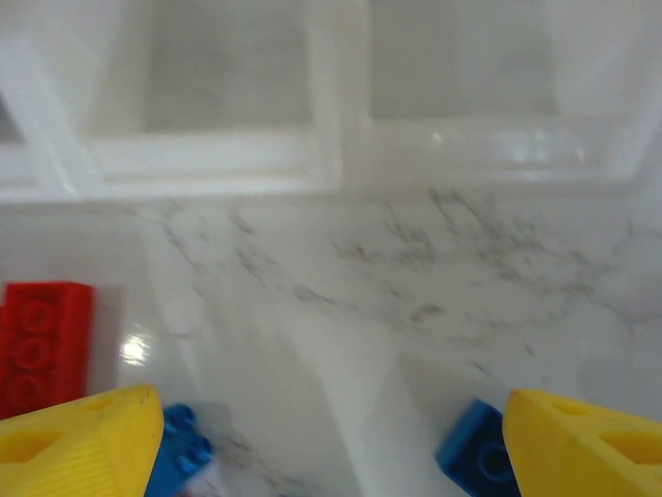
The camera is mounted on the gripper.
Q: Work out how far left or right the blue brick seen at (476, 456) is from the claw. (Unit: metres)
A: 0.055 metres right
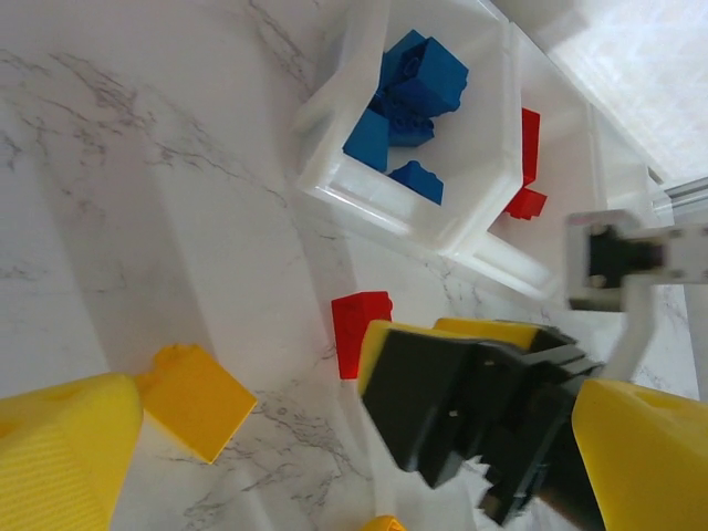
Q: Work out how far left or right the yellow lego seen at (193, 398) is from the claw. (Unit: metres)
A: 0.067 metres left
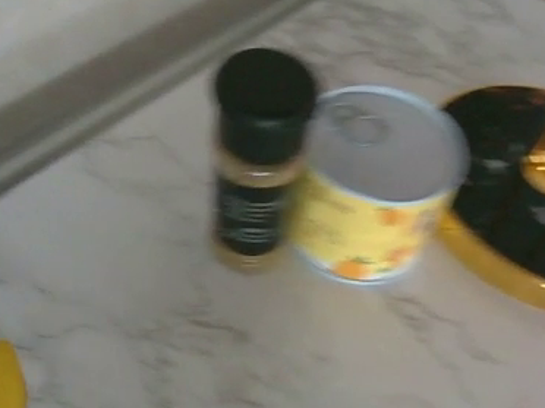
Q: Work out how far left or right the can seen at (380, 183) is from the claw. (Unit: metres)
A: 0.029 metres right
